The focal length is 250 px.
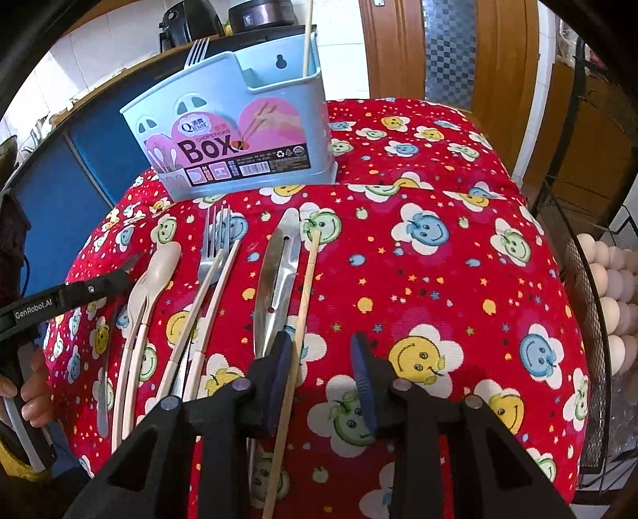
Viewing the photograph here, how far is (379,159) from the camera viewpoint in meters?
0.228

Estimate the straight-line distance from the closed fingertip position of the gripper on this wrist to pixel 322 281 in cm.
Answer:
3.9

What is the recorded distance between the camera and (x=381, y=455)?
0.291 ft

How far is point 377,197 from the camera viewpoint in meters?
0.168

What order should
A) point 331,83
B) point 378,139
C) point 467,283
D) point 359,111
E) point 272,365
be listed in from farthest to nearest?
point 331,83 → point 359,111 → point 378,139 → point 467,283 → point 272,365

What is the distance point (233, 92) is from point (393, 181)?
151 mm

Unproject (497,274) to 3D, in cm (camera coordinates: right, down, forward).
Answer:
(11.1, -0.2, 12.4)

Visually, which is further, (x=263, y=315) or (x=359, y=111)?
(x=359, y=111)

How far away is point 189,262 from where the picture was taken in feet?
0.582

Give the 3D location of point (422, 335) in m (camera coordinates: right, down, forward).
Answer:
(0.053, 0.030, 0.116)

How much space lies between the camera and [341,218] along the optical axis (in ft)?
0.548

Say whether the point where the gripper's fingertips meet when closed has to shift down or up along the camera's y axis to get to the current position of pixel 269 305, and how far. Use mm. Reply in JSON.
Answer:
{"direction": "up", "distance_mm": 20}

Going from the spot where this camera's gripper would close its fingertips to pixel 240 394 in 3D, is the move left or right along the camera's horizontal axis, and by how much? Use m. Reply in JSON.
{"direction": "left", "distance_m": 0.027}

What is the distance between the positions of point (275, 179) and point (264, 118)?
0.057m

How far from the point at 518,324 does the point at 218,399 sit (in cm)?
15.1

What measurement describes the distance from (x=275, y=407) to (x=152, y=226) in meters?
0.223

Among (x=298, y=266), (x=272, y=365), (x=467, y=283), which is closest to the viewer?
(x=272, y=365)

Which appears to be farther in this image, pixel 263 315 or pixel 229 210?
pixel 229 210

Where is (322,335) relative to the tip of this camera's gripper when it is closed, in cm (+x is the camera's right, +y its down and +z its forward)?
(0.0, -0.5, -0.1)

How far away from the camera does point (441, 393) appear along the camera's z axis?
0.097m

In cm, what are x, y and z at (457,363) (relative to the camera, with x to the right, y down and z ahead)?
(6.8, 4.3, 10.3)

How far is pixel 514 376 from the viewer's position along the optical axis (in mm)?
88

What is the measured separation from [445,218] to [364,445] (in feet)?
0.492

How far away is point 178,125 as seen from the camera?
0.150 m

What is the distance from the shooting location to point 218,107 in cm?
13.8

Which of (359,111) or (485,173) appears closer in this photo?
(485,173)

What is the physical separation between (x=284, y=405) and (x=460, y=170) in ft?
0.804
